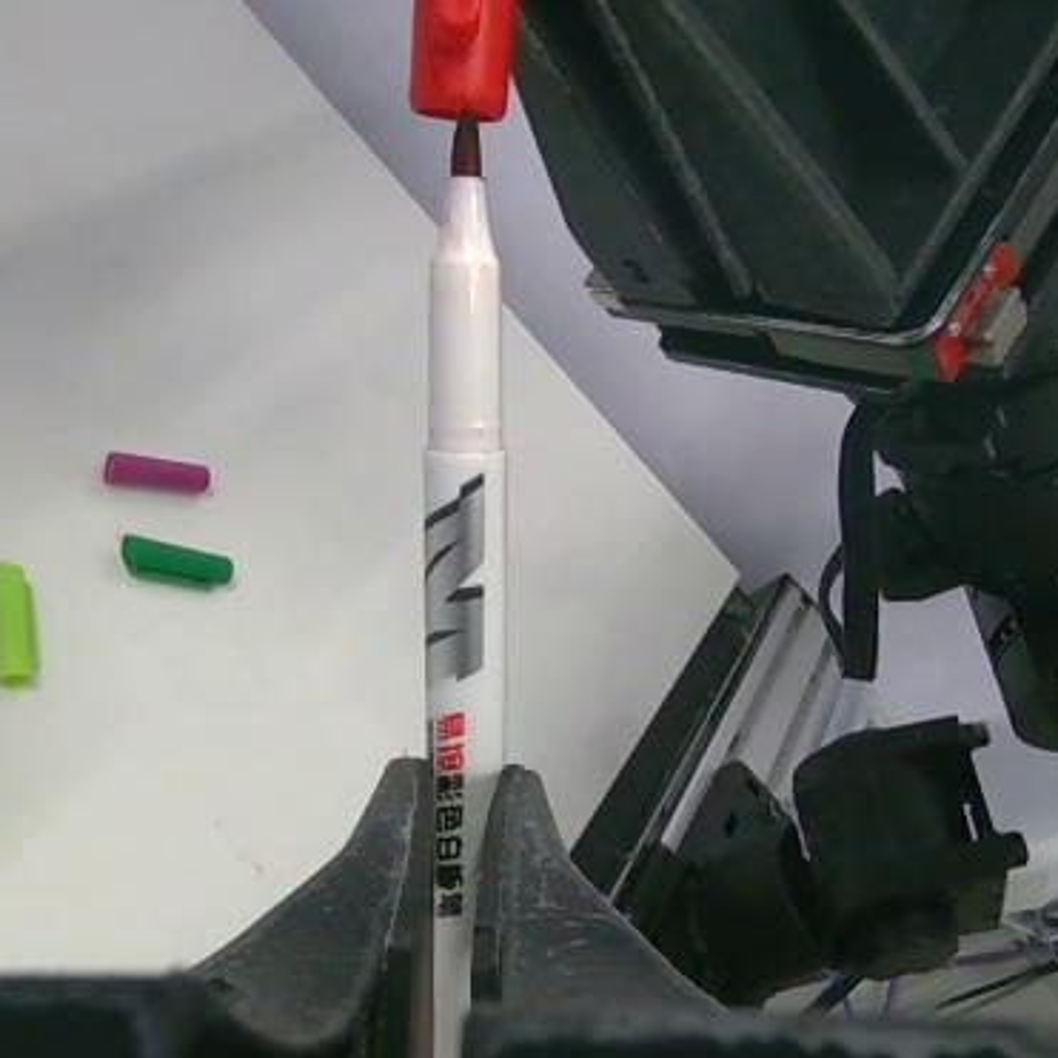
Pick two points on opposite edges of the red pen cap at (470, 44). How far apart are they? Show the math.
Physical span ≈ 1.1 cm
Edge pixels: (413, 41), (512, 47)
Span in the image = √((512 - 413)² + (47 - 41)²) = 99 px
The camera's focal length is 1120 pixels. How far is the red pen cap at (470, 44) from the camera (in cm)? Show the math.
Distance from the camera = focal length · physical span / span in the image = 1120 · 1.1 / 99 = 12.4 cm
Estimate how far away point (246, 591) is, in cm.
43.9
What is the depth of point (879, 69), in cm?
14.1
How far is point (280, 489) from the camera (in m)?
0.479
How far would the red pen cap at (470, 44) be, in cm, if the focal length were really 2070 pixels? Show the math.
Distance from the camera = focal length · physical span / span in the image = 2070 · 1.1 / 99 = 23.0 cm
